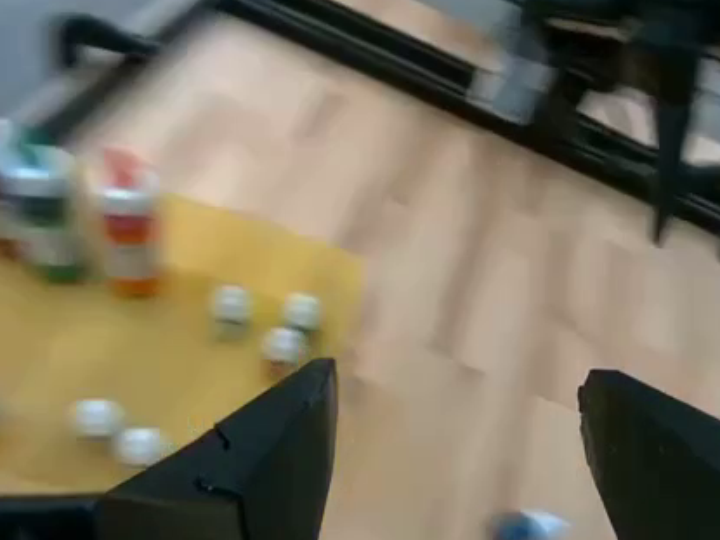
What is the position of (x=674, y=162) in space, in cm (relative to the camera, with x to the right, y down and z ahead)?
(12.7, -4.4, 21.6)

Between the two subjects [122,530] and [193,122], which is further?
[193,122]

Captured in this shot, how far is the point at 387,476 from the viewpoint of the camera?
356 millimetres

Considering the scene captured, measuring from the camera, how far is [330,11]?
61.6 cm

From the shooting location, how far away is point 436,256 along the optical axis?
1.547 feet

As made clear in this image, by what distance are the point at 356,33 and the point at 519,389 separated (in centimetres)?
41.8

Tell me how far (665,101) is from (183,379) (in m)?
0.310

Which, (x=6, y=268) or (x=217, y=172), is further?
(x=217, y=172)

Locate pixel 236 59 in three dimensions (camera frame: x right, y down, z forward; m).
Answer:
(-0.117, -0.202, 0.560)

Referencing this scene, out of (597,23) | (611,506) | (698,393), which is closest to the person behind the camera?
(611,506)

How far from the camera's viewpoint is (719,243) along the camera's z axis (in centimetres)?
56.8

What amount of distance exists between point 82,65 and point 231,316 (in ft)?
0.937

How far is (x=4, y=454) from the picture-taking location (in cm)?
32.3

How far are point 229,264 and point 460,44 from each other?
41.2 centimetres

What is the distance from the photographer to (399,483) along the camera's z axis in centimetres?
35.6

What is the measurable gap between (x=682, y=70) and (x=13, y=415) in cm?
37.9

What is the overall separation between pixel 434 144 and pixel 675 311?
279 mm

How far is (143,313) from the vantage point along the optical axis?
1.273 ft

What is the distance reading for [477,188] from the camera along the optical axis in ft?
1.747

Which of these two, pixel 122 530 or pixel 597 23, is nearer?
pixel 122 530

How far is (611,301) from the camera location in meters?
0.486

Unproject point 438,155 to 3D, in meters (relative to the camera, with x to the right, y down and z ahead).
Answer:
(0.077, -0.111, 0.546)

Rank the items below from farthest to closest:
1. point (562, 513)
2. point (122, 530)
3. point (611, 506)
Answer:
point (562, 513) → point (611, 506) → point (122, 530)
